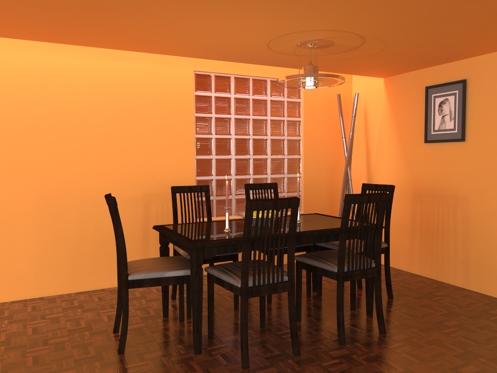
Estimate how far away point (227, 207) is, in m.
2.44
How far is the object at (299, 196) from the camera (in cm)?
278.2
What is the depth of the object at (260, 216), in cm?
266.1
